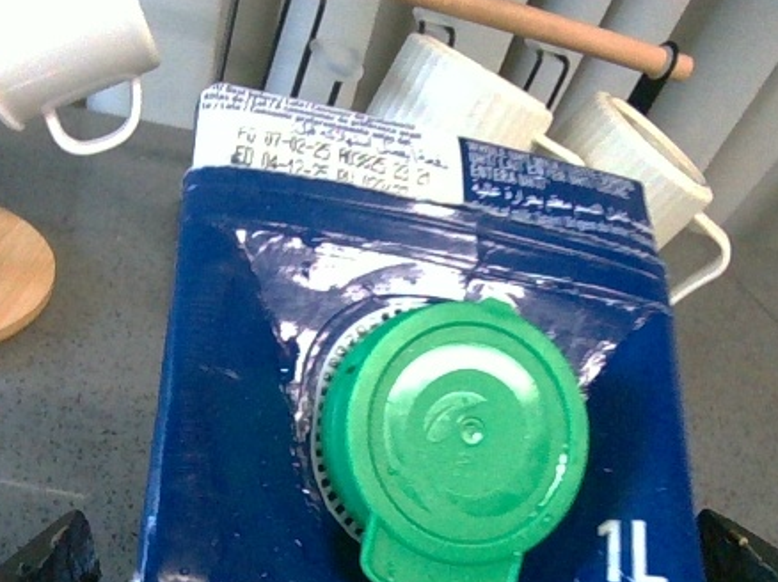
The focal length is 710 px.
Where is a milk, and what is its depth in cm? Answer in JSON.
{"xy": [421, 471], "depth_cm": 7.3}
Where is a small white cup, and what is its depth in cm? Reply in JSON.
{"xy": [41, 18], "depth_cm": 25.2}
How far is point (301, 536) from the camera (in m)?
0.077
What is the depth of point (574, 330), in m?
0.089
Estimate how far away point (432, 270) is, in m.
0.089
